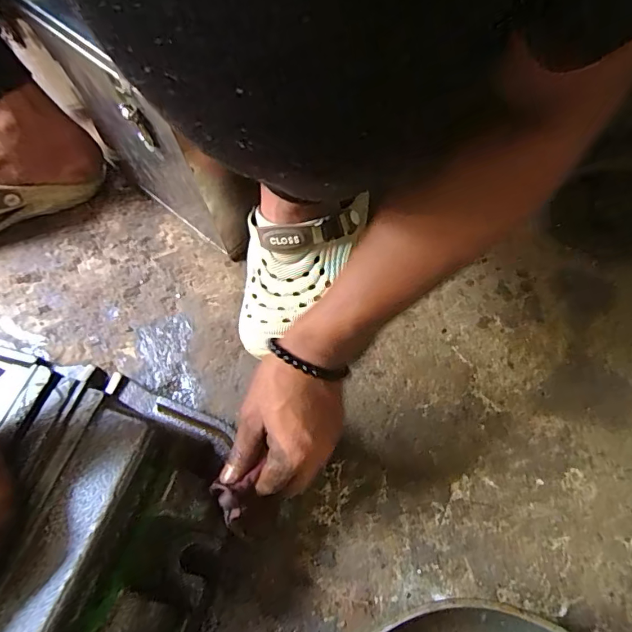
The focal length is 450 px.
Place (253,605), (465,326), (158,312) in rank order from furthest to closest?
(158,312) > (465,326) > (253,605)

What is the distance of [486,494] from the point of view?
1.323 feet

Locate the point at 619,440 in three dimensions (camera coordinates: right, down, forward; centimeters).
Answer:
(30.7, 12.5, 41.5)

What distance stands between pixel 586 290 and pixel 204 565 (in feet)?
1.667

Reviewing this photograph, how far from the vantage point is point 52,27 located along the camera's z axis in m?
0.452

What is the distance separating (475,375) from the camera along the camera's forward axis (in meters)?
0.468

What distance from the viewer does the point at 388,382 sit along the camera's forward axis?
18.57 inches

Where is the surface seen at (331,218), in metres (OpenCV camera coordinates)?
(0.017, -0.098, 0.476)

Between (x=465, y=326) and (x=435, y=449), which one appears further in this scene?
(x=465, y=326)

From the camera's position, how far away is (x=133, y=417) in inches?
13.48

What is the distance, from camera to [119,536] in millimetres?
317

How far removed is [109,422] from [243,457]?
0.336ft

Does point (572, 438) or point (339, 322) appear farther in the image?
point (572, 438)

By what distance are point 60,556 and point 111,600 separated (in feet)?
0.160

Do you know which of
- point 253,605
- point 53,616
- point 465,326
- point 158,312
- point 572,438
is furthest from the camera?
point 158,312

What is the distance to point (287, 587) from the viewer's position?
0.384 meters

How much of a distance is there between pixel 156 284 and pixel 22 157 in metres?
0.192

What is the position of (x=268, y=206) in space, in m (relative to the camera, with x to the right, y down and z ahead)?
(-0.046, -0.106, 0.470)

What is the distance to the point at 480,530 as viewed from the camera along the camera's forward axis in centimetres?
38.8

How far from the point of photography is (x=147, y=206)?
0.637 meters

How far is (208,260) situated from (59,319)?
0.604 feet

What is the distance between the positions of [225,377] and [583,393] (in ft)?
1.261
